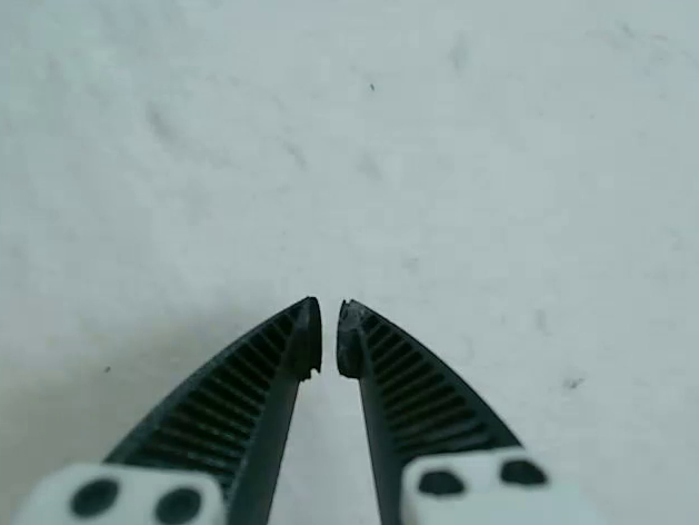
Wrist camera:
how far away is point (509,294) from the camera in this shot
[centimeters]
It's about 16.0 cm away.

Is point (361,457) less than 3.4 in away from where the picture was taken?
No

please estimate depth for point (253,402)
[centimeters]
I'd say 9.6 cm.

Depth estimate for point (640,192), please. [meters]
The depth is 0.175 m.

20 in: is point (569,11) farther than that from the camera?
No

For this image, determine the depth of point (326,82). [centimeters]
Roughly 15.8 cm.

